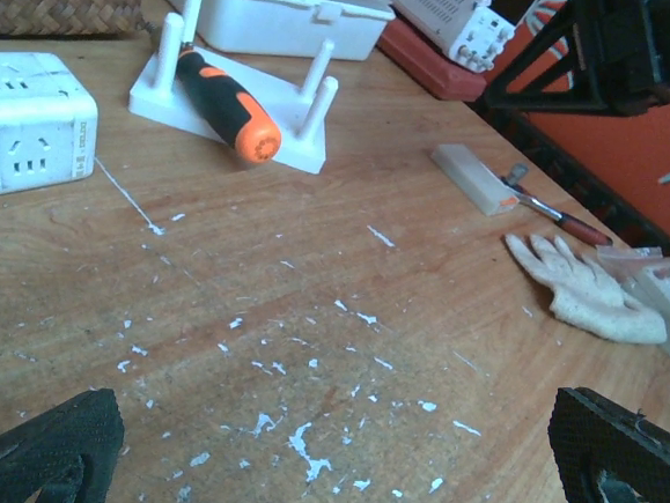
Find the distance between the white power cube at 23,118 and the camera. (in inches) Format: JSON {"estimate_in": 8.6}
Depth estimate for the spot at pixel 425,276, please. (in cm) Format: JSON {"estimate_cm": 35.5}
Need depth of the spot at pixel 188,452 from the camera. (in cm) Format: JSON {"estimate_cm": 19.8}
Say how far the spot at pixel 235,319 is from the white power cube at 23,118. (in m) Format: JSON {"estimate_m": 0.147}
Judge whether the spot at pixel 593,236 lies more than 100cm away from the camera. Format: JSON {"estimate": false}
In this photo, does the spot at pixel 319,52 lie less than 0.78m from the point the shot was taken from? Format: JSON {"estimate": true}
